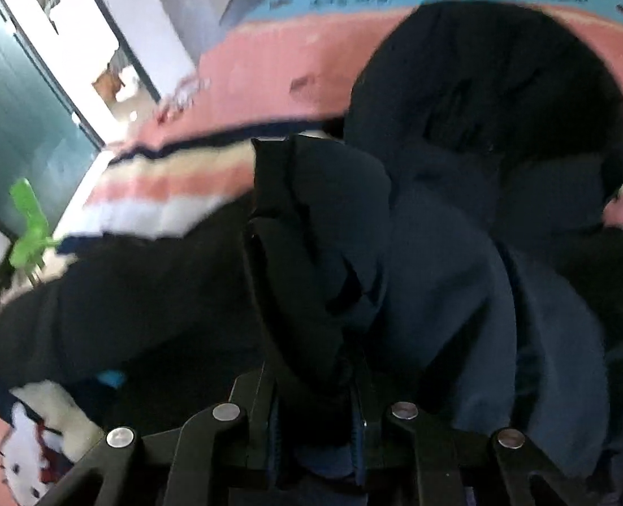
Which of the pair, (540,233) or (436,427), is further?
(540,233)

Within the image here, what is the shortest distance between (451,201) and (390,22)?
583 millimetres

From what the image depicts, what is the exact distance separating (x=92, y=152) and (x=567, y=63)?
86.87 inches

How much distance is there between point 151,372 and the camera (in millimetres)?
248

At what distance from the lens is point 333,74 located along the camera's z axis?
1.644ft

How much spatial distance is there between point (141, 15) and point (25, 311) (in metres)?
1.14

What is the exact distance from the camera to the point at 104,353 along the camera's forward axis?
249 mm

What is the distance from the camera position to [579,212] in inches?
8.53

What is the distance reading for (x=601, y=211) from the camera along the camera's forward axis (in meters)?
0.22

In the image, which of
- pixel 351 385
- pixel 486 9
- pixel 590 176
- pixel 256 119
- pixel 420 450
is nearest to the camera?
pixel 420 450

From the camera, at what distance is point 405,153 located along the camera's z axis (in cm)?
25.6

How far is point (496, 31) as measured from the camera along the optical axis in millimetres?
291

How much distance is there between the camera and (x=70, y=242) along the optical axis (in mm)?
461

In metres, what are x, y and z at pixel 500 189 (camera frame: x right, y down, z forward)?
(0.148, -0.050, 0.244)

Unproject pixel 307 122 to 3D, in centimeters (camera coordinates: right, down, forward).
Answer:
(-0.5, -15.9, 40.9)

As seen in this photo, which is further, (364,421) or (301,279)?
(301,279)

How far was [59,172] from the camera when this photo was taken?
1.52 m

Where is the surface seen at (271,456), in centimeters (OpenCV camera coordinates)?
(-0.9, 4.4, 6.6)

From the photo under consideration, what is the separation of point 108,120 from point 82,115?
0.21m

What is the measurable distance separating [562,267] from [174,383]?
0.987 feet

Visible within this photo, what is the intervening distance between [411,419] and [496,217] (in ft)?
0.71

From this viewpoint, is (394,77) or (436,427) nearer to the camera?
(436,427)

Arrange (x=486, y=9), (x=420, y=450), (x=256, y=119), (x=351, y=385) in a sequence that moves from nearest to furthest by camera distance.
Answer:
1. (x=420, y=450)
2. (x=351, y=385)
3. (x=486, y=9)
4. (x=256, y=119)
